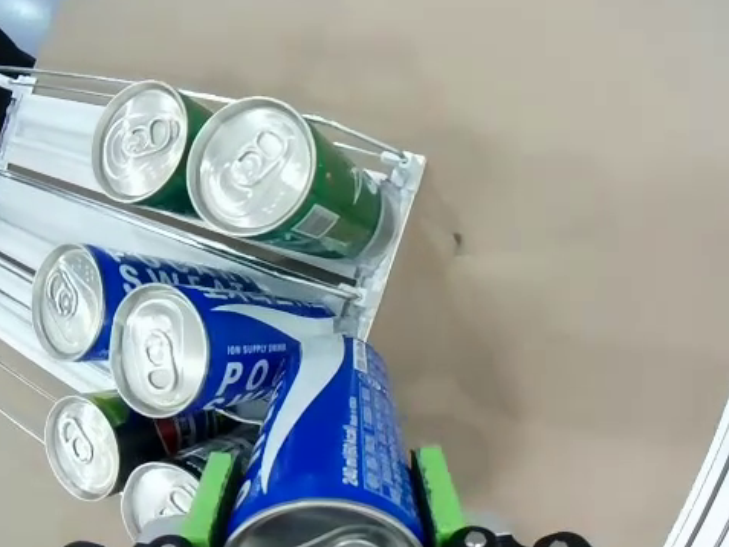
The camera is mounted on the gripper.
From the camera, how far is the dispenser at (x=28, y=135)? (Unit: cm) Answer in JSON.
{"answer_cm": 40.4}
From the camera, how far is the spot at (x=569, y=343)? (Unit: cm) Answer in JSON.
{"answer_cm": 29.4}
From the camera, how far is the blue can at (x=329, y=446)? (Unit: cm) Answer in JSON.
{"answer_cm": 12.7}
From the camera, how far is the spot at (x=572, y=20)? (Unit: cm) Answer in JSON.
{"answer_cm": 30.2}
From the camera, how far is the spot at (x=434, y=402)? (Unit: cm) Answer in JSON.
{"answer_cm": 31.2}
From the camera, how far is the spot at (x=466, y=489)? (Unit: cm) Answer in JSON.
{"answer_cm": 30.4}
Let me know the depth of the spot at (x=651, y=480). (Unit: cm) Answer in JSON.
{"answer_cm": 27.5}
